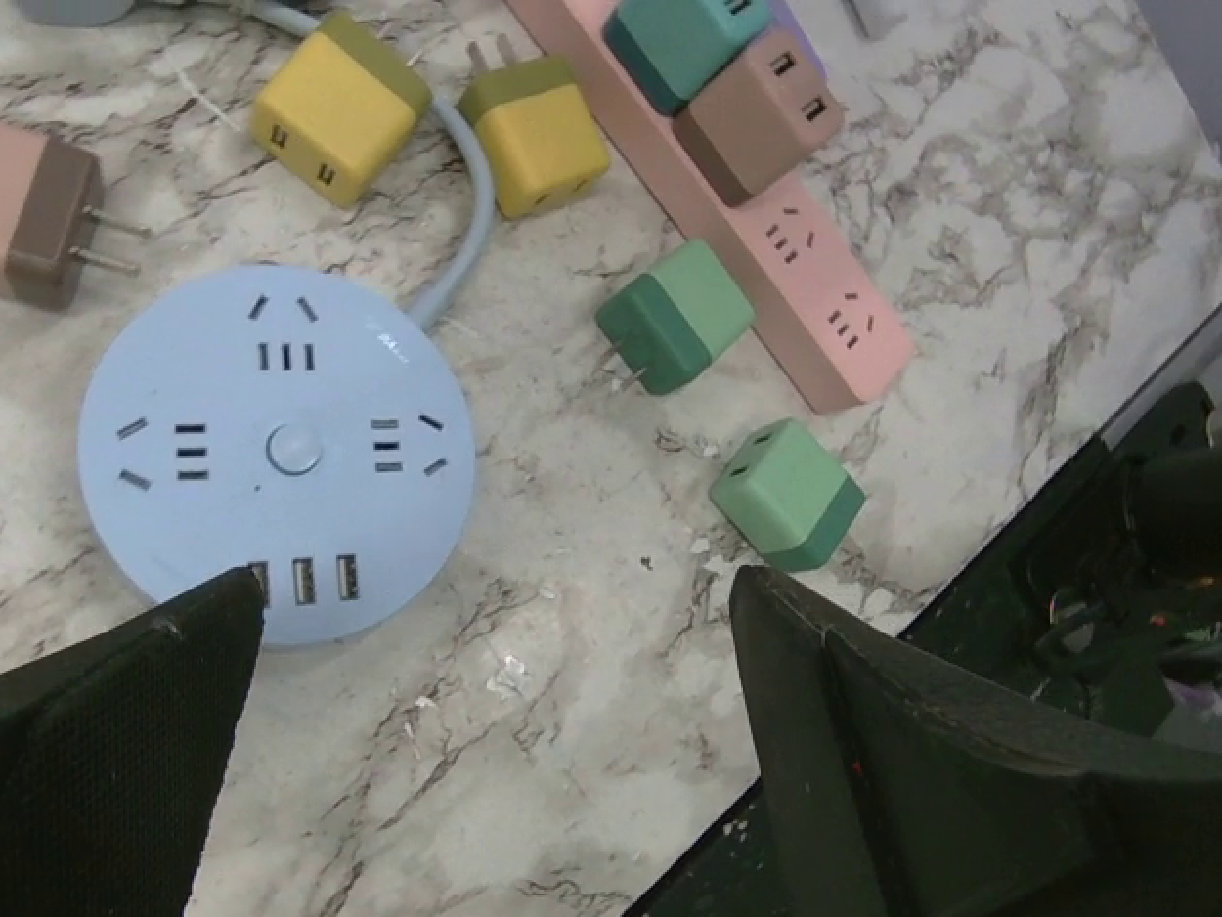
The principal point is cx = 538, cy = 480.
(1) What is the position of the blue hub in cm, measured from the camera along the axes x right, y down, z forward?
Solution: (-7.2, -0.6, 23.2)
